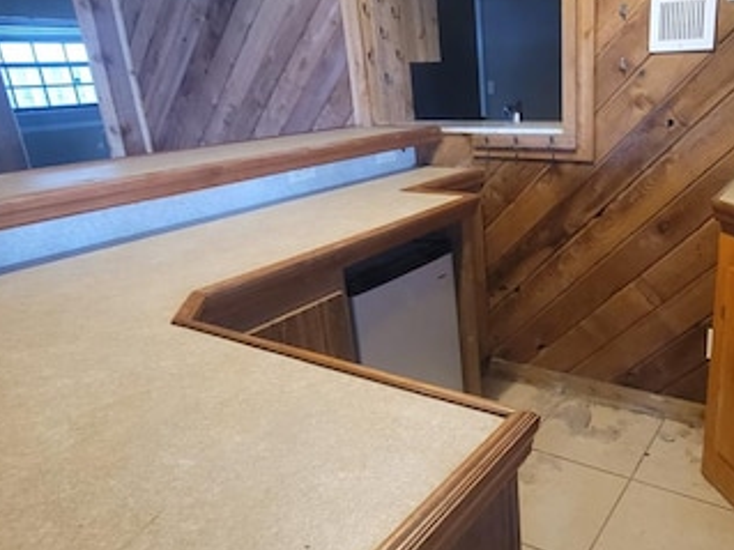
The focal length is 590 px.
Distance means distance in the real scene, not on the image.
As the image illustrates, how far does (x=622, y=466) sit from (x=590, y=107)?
132cm

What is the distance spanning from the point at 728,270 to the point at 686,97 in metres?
0.66

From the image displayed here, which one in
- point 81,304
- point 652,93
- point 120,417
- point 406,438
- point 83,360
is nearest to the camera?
point 406,438

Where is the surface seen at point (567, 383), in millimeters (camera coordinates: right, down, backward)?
(885, 479, -2497)

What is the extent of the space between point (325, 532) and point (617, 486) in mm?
1651

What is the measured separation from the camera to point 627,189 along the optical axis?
2084mm

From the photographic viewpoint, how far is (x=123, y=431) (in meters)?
0.83

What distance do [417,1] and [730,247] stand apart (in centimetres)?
192

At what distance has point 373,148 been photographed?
227 centimetres

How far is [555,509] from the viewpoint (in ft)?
6.08

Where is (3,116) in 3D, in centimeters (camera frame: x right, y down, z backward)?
(-252, -114, -499)

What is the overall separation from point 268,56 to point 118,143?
45.1 inches

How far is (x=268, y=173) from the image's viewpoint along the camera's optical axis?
1.99m

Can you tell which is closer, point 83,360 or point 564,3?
point 83,360

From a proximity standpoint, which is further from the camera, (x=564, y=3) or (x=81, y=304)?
(x=564, y=3)

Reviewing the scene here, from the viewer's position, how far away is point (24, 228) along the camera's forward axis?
1.60 meters

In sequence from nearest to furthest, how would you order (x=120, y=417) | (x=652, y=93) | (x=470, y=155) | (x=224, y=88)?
(x=120, y=417) < (x=652, y=93) < (x=470, y=155) < (x=224, y=88)

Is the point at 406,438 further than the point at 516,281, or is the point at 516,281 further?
the point at 516,281

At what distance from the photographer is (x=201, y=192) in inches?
75.7

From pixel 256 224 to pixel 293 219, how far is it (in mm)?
101

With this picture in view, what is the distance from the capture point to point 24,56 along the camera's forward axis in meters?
7.66

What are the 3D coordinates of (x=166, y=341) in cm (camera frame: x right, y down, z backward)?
(-32, 11, -109)

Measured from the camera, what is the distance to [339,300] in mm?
1589
